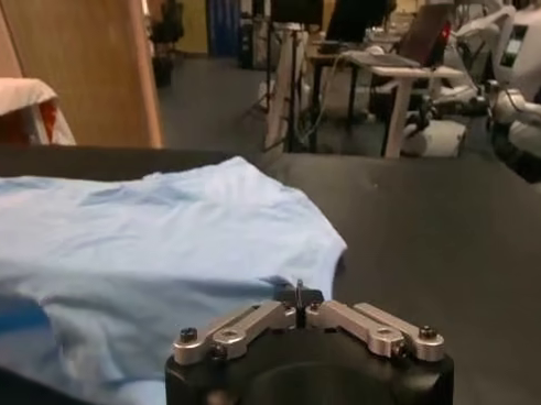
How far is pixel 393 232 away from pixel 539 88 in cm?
157.3

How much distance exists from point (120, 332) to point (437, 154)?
293.1 cm

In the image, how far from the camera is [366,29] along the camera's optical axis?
305.9 centimetres

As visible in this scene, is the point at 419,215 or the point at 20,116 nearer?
the point at 419,215

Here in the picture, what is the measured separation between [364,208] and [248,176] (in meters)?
0.174

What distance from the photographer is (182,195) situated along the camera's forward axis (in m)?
0.483

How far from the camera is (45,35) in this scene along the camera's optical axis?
1.694 m

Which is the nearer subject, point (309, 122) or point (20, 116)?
point (20, 116)

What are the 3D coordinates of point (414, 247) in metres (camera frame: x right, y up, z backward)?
(0.162, -0.050, -0.402)

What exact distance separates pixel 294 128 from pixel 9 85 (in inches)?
64.41

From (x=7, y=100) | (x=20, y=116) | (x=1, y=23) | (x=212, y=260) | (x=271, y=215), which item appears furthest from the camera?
(x=1, y=23)

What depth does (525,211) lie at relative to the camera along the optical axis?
1.550 feet

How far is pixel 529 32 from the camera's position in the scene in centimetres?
147.3

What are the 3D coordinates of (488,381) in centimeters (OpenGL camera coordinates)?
(16.0, -13.1, -25.7)

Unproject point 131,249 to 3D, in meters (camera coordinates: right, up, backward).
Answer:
(-0.145, -0.049, -0.381)

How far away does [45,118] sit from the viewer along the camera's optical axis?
123.7cm

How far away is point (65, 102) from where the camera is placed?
1.846 meters

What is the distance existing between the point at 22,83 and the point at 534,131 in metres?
2.010

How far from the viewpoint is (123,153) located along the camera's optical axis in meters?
0.623

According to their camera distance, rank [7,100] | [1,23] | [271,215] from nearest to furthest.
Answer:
[271,215] → [7,100] → [1,23]

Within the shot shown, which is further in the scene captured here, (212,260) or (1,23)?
(1,23)

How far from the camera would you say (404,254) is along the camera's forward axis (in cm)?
39.0

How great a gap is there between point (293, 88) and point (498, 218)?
6.456 feet
